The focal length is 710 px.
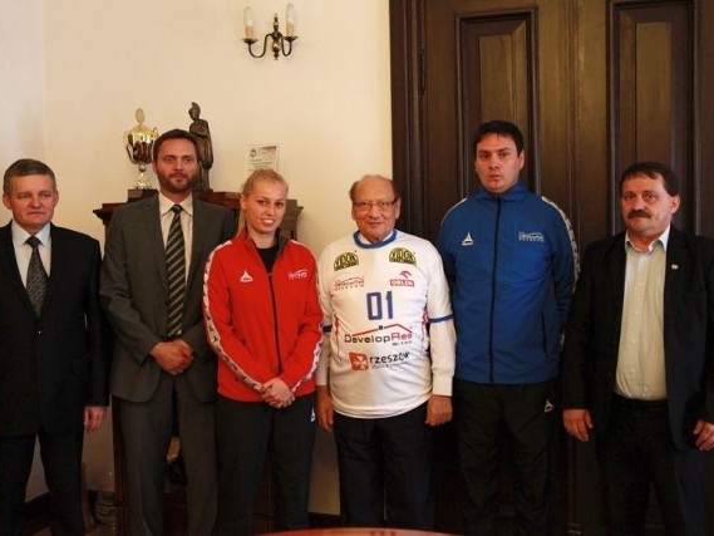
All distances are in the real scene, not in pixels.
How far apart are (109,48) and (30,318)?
147 centimetres

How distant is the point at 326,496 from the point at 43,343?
1356mm

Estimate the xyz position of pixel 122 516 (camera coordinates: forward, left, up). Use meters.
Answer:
(2.85, 0.95, -1.01)

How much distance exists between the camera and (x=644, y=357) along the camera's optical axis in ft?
7.08

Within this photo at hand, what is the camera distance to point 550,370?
2382mm

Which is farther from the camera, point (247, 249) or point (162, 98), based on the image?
point (162, 98)

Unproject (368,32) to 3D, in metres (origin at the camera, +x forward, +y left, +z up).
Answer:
(2.91, -0.05, 0.97)

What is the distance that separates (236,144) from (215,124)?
5.4 inches

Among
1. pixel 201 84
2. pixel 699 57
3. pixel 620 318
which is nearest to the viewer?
pixel 620 318

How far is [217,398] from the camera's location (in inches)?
95.9

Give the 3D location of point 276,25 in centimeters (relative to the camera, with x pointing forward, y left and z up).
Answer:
(298, 34, 102)

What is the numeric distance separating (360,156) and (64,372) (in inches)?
55.9

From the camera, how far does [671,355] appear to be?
2.09 meters

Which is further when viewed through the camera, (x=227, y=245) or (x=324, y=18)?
(x=324, y=18)

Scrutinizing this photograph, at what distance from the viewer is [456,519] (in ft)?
9.56

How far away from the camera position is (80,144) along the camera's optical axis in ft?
10.9

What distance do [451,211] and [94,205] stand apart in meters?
1.76

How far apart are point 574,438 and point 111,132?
95.9 inches

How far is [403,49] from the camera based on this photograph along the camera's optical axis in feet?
9.36

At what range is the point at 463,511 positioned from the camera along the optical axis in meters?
2.44

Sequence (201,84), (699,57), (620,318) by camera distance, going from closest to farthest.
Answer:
1. (620,318)
2. (699,57)
3. (201,84)

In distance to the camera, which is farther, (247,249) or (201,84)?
(201,84)

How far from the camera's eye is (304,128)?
9.84 ft
